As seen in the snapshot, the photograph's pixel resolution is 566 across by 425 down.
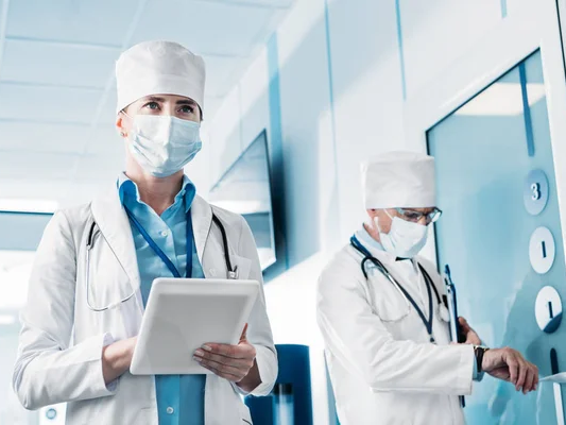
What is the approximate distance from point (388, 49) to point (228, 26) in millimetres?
1432

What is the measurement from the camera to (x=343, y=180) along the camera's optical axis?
3.53m

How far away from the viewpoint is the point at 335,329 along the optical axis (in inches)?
85.9

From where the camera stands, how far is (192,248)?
5.09 feet

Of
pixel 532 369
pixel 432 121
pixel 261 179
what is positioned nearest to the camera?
pixel 532 369

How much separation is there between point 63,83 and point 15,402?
4.74 meters

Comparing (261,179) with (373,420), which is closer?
(373,420)

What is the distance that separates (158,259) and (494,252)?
1250 mm

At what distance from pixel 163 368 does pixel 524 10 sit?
150 centimetres

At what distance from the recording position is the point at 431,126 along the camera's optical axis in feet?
9.13

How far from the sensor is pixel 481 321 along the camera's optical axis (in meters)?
2.49

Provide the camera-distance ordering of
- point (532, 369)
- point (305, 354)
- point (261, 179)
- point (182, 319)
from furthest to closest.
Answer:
point (261, 179) > point (305, 354) > point (532, 369) > point (182, 319)

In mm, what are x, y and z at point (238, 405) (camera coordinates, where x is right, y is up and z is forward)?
(-83, -358, 1510)

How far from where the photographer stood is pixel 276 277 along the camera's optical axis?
4465mm

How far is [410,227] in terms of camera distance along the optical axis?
2292mm

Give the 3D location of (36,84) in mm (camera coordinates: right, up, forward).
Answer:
(-1484, 771, 4884)

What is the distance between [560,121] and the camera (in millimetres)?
2099

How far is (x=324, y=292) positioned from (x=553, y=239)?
62 cm

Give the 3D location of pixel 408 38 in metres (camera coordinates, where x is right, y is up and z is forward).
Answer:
(0.46, 0.64, 2.99)

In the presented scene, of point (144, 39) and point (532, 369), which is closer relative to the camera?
point (532, 369)

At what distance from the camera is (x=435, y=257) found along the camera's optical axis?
9.05ft

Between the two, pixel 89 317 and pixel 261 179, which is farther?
pixel 261 179

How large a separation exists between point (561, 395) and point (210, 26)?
290 cm
